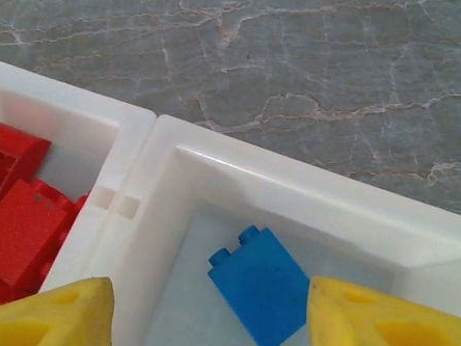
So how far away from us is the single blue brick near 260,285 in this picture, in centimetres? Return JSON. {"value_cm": 16.1}
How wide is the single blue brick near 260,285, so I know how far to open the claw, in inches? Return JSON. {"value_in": 1.2}
